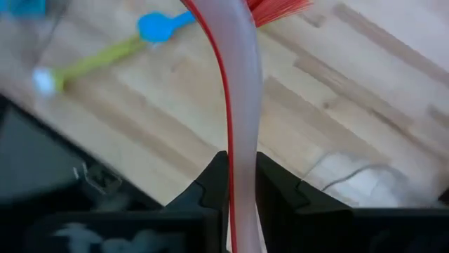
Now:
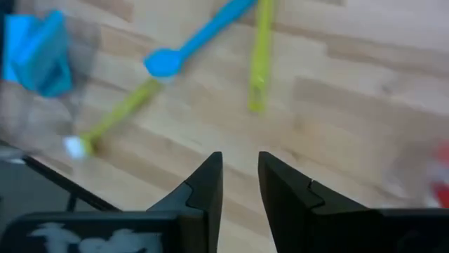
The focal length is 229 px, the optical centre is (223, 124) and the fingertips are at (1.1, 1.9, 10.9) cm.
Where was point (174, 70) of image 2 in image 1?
[165, 39]
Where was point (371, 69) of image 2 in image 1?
[322, 87]
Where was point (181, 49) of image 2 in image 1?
[174, 18]
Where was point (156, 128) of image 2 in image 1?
[133, 84]
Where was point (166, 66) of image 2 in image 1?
[158, 32]
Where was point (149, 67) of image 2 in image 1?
[142, 29]
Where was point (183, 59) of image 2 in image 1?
[175, 29]
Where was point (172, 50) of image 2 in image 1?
[166, 17]
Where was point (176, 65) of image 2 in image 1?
[167, 34]
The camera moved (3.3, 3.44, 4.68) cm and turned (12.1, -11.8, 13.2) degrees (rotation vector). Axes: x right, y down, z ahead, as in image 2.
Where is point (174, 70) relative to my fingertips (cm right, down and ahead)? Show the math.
Match in image 1: (165, 39)
Lens distortion: small
Corrected for the turn = (165, 39) rotated by (-12.1, 11.8, -13.2) degrees = (204, 101)
Parallax in y = 101 - 70 = 31 px
Pixels from centre = 101 - 124 = -23 px
Depth = (focal length * move down - pixels from centre * move ahead) / parallax = (229 * 3.44 - (-23) * 4.68) / 31 = (787.76 - (-107.64)) / 31 = 895.4 / 31 = 28.9 cm
Right of the camera = (x - centre x) * depth / focal length = (174 - 223) * 28.9 / 229 = -6.2 cm
Down from the camera = (y - centre y) * depth / focal length = (70 - 124) * 28.9 / 229 = -6.8 cm
Offset = (right, down, depth) - fingertips = (-6.2, -6.8, 28.9) - (1.1, 1.9, 10.9) = (-7.3, -8.7, 18.0) cm
Between the fingers? no
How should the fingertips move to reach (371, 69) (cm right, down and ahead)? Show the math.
Match in image 1: (322, 87)
Lens distortion: small
Corrected for the turn = (322, 87) rotated by (-12.1, 11.8, -13.2) degrees = (374, 105)
Parallax in y = 105 - 69 = 36 px
Pixels from centre = 105 - 124 = -19 px
Depth = (focal length * move down - pixels from centre * move ahead) / parallax = (229 * 3.44 - (-19) * 4.68) / 36 = (787.76 - (-88.92)) / 36 = 876.68 / 36 = 24.4 cm
Right of the camera ~ 16.0 cm
Down from the camera ~ -6.0 cm
Offset = (right, down, depth) - fingertips = (16.0, -6.0, 24.4) - (1.1, 1.9, 10.9) = (14.9, -7.9, 13.5) cm
Between the fingers? no
